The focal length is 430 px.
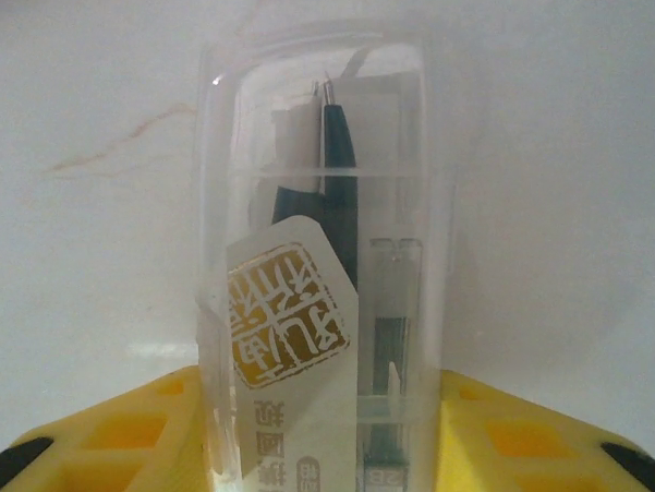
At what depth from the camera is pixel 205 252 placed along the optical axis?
9.6 cm

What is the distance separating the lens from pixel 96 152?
3.79 inches

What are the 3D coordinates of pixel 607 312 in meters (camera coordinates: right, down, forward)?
(0.064, 0.015, 0.099)

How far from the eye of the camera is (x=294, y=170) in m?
0.08

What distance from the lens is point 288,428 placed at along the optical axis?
0.07 metres

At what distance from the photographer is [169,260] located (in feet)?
0.34

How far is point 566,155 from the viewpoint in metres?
0.09

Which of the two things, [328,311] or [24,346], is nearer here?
[328,311]

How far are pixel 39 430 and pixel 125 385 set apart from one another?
4.8 centimetres

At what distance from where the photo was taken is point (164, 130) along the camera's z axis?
9.4 cm

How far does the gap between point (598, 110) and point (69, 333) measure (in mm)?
134

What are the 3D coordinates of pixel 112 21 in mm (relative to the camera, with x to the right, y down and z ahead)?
(-45, -48, 88)

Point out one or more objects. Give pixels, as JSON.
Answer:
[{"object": "clear plastic case", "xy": [320, 274]}]

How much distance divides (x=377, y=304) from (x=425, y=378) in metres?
0.02

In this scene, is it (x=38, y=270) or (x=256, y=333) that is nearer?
(x=256, y=333)

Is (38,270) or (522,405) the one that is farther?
(38,270)

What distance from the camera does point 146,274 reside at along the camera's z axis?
104 millimetres

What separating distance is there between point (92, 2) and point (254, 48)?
0.04 m
